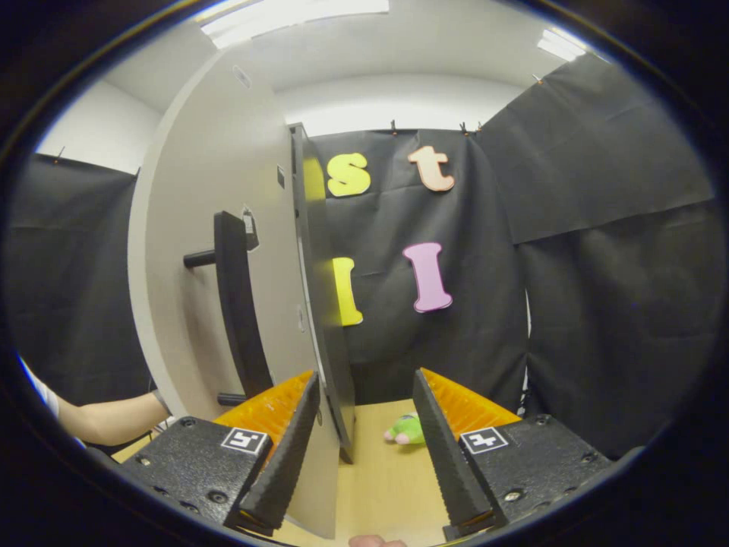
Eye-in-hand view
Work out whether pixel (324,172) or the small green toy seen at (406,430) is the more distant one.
I'd go with pixel (324,172).

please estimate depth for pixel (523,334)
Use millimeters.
About 834 millimeters from the camera.

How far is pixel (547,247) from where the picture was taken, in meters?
About 0.699 meters from the camera.

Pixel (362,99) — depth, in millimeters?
About 1041 millimeters from the camera.

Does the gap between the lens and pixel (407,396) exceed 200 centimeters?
No.

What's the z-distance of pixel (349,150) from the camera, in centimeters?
99.5 centimeters from the camera.

